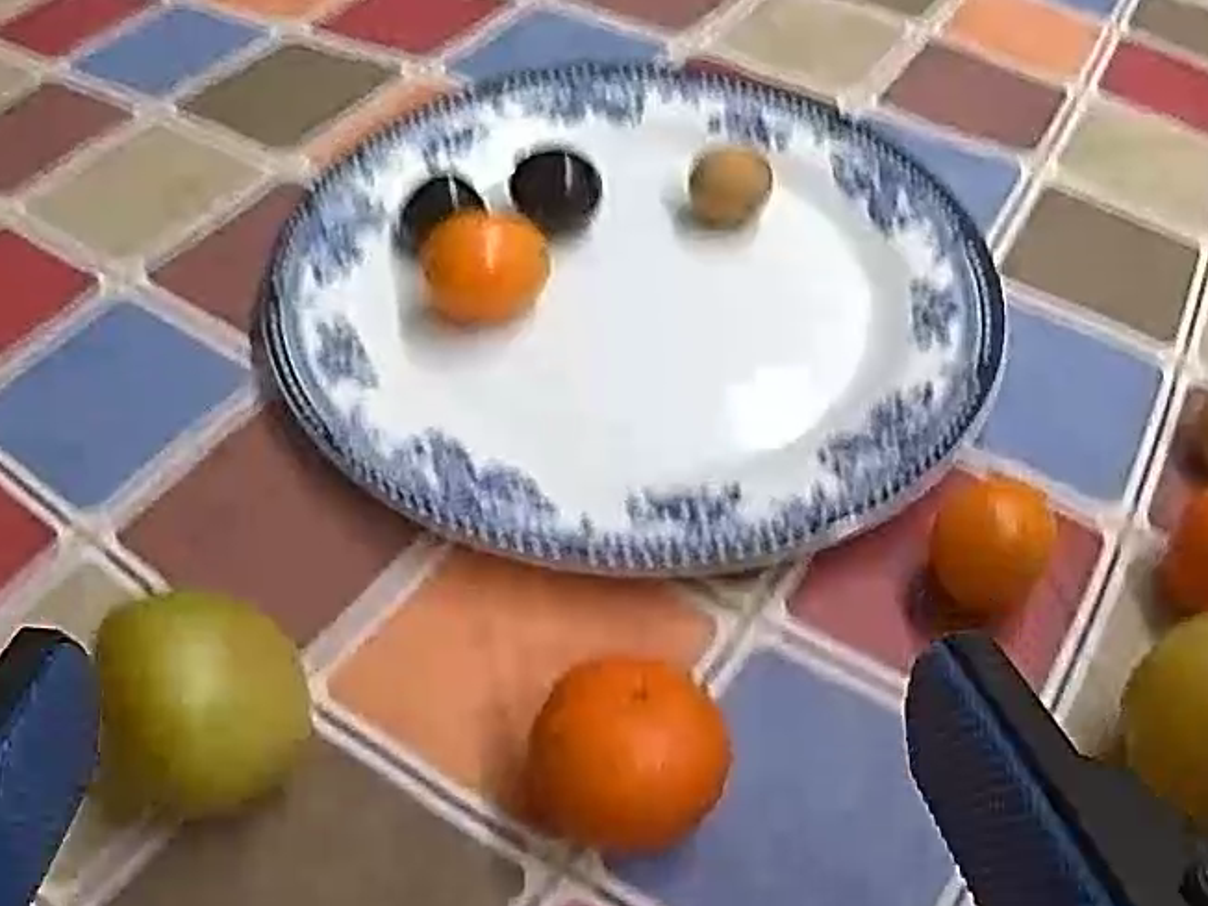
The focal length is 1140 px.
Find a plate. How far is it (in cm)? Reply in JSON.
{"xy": [704, 402], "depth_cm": 30.5}
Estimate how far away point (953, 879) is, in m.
0.21
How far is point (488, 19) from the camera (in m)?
0.47
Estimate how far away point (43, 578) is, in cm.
27.2
